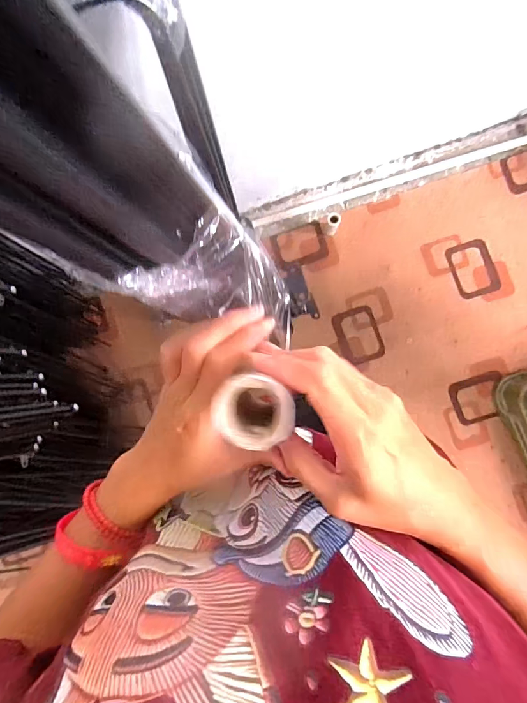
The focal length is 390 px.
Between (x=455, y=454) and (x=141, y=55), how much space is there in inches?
50.55

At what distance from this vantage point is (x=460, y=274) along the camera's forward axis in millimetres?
1273

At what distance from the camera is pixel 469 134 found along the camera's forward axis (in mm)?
1328

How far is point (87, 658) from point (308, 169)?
4.460 feet

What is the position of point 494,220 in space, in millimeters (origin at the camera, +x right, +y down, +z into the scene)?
(768, -436, 1291)

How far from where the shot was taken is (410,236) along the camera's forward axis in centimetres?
130.2

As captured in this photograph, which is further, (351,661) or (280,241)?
(280,241)

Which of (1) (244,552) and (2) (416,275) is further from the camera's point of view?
(2) (416,275)

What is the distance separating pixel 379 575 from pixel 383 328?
1.142 meters

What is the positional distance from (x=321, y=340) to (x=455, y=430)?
0.502 meters

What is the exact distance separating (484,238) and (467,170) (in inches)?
9.62

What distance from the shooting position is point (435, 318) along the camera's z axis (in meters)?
1.228

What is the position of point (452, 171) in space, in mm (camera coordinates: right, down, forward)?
(639, -607, 1311)

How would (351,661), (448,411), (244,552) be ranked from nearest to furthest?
(351,661) → (244,552) → (448,411)

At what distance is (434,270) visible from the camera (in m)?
1.276

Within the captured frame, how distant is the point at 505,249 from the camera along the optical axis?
49.89 inches

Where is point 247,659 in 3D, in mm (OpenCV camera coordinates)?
(-6, 126, 158)

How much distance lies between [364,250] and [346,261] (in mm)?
73

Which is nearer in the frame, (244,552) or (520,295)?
(244,552)

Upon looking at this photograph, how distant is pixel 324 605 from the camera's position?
0.169 metres

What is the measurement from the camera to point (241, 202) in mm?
1271

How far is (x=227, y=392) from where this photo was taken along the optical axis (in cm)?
18.3

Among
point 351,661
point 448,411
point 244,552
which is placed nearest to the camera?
point 351,661
